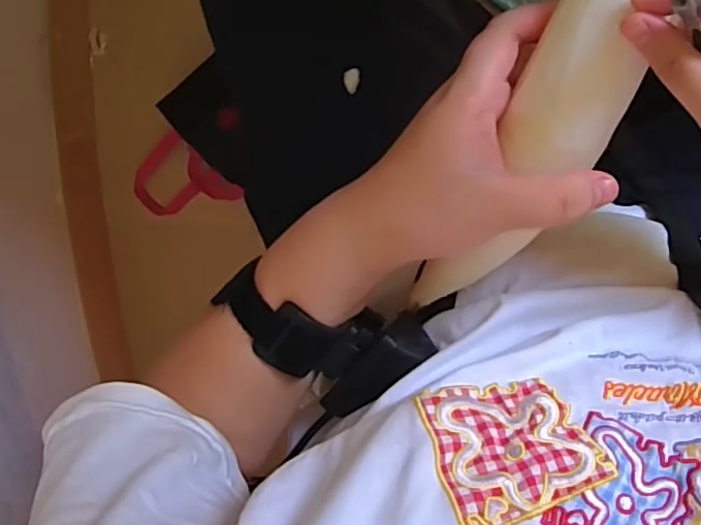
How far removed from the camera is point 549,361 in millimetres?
283

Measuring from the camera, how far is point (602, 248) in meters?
0.333

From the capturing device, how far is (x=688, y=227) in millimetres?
361

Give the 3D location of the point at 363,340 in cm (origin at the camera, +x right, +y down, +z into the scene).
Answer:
(0.6, 4.1, 33.1)

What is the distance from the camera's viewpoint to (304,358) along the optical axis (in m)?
0.325

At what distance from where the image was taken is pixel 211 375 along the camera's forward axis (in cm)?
32.8

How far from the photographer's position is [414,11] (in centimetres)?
44.8

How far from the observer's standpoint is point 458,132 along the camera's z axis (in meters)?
0.262

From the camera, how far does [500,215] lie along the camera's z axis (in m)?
0.257

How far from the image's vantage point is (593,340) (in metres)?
0.291
